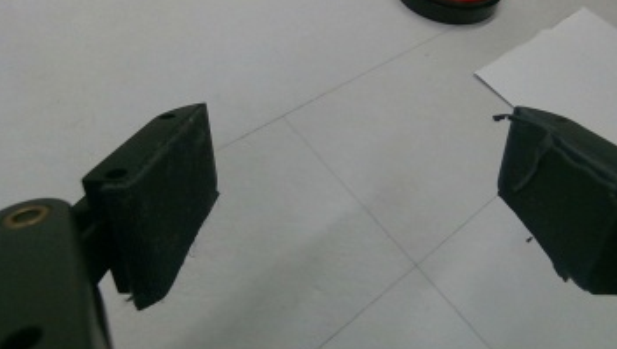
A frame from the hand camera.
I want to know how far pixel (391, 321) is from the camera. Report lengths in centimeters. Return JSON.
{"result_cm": 13.7}

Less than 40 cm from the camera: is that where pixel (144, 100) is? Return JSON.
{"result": true}

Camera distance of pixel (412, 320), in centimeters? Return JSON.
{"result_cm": 13.7}

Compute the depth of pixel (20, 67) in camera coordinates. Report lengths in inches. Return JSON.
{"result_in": 7.7}

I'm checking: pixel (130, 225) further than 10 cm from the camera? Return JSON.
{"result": false}

